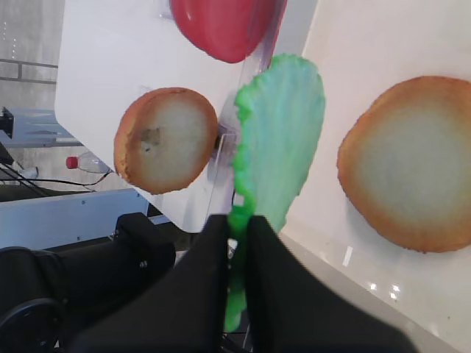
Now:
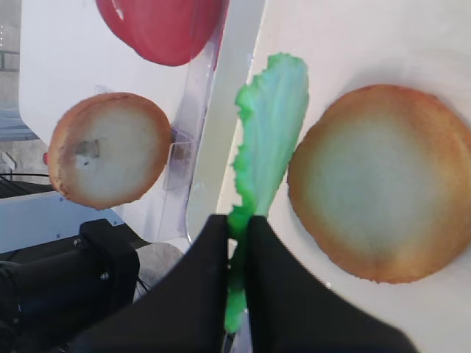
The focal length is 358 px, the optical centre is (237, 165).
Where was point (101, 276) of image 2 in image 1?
[140, 264]
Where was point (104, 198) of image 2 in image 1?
[159, 184]
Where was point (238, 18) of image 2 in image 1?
[291, 21]
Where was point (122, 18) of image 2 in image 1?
[190, 18]
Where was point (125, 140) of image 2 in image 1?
[180, 130]
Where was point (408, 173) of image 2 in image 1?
[454, 152]
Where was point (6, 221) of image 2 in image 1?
[32, 221]
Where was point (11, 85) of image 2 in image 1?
[27, 94]
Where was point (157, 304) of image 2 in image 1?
on the gripper
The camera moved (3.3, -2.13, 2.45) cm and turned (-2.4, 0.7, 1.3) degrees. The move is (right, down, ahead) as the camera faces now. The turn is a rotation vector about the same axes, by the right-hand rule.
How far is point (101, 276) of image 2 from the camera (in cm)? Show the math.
Match in image 1: (140, 264)
Lens distortion: small
Corrected for the turn = (140, 264) rotated by (2.4, -0.7, -1.3) degrees = (138, 251)
Disparity in x = 138 − 101 = 37 px
Pixels from centre = 138 − 237 = -99 px
Depth = (focal length × move right − pixels from centre × move ahead) / disparity = (358 × 3.3 − (-99) × 2.45) / 37 = (1181.4 − (-242.55)) / 37 = 1423.95 / 37 = 38.5 cm
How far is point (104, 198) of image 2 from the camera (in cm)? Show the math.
Match in image 1: (159, 184)
Lens distortion: small
Corrected for the turn = (159, 184) rotated by (2.4, -0.7, -1.3) degrees = (155, 171)
Disparity in x = 155 − 104 = 51 px
Pixels from centre = 155 − 237 = -82 px
Depth = (focal length × move right − pixels from centre × move ahead) / disparity = (358 × 3.3 − (-82) × 2.45) / 51 = (1181.4 − (-200.9)) / 51 = 1382.3 / 51 = 27.1 cm
